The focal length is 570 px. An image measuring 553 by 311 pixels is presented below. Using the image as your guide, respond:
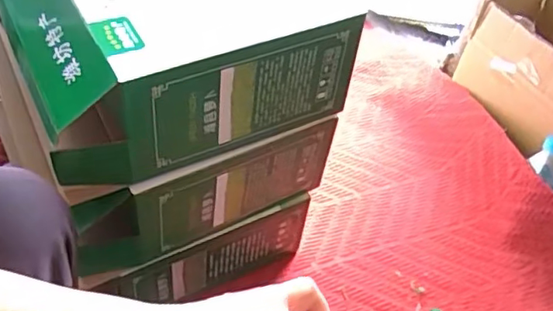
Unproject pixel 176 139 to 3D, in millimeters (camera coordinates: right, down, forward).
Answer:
(-100, -16, 562)

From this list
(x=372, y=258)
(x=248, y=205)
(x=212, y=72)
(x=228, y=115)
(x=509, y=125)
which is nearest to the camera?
(x=212, y=72)

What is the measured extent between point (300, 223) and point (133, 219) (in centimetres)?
28.9

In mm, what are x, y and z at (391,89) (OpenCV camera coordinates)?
(226, -132, 1140)

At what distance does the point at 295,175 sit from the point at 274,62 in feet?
0.702

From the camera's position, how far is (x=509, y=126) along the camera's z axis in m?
0.985

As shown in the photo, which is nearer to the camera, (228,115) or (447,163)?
(228,115)

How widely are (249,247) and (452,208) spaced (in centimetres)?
38.3

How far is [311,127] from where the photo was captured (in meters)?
0.666

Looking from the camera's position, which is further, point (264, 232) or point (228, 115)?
point (264, 232)

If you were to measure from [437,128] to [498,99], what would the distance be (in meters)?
0.114

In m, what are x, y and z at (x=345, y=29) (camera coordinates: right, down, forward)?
(0.069, -0.129, 0.575)

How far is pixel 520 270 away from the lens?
0.895 metres

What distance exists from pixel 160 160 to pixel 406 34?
923 millimetres

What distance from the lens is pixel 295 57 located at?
564 mm

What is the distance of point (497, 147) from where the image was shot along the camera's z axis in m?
0.940

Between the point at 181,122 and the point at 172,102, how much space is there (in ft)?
0.100

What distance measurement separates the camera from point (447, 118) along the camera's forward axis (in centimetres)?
102.9

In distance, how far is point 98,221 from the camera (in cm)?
58.4

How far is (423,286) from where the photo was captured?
0.854 meters

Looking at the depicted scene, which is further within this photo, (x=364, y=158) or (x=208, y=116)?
(x=364, y=158)

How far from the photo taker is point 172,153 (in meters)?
0.573

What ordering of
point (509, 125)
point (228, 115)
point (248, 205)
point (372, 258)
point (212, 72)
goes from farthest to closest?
point (509, 125)
point (372, 258)
point (248, 205)
point (228, 115)
point (212, 72)
